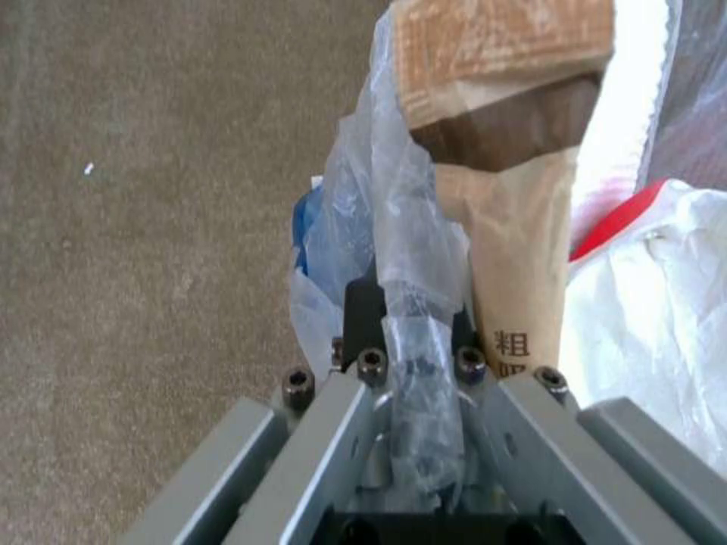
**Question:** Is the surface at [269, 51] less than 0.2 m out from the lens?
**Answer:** No.

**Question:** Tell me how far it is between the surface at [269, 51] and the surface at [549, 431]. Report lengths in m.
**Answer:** The distance of the surface at [269, 51] from the surface at [549, 431] is about 0.56 m.

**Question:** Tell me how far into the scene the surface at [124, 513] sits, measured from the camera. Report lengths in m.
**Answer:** The distance between the lens and the surface at [124, 513] is 0.33 m.

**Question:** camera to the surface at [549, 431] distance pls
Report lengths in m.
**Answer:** In this image, the depth of the surface at [549, 431] is roughly 0.07 m.

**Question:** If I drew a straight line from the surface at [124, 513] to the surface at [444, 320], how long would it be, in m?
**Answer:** From the surface at [124, 513] to the surface at [444, 320] it is 0.36 m.

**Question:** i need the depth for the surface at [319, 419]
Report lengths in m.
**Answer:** As far as I can tell, the surface at [319, 419] is 0.08 m from the camera.

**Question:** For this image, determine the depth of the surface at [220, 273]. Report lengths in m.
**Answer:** In this image, the depth of the surface at [220, 273] is roughly 0.42 m.

